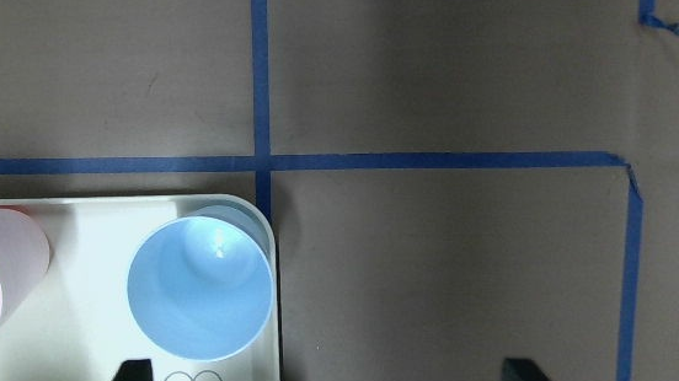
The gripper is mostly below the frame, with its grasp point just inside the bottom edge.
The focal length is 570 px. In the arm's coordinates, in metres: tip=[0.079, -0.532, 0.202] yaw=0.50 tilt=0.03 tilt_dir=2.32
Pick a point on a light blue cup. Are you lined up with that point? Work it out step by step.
Light blue cup: pixel (199, 280)
Going straight down, the gripper lands at: (312, 226)
Error right in the picture ~ -0.074 m
Error up in the picture ~ -0.033 m
Picture right, in the arm's axes = (cos(yaw), sin(yaw)) = (cos(0.50), sin(0.50)) = (0.878, 0.479)
Picture up, in the arm's axes = (-sin(yaw), cos(yaw)) = (-0.479, 0.878)
Move = error right * picture right + error up * picture up = -0.074 * (0.878, 0.479) + (-0.033) * (-0.479, 0.878) = (-0.049, -0.064) m
Target = tip + move = (0.079, -0.532) + (-0.049, -0.064) = (0.030, -0.596) m
Length of the move = sqrt((-0.049)**2 + (-0.064)**2) = 0.081 m
Lined up (within 0.02 m)? 0.081 >= 0.02, so no
